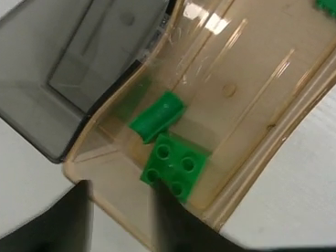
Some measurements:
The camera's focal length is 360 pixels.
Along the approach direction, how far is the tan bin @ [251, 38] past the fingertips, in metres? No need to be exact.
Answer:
0.09
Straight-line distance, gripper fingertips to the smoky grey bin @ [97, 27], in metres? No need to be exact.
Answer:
0.13
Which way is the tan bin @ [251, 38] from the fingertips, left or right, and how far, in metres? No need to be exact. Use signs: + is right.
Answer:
0.07
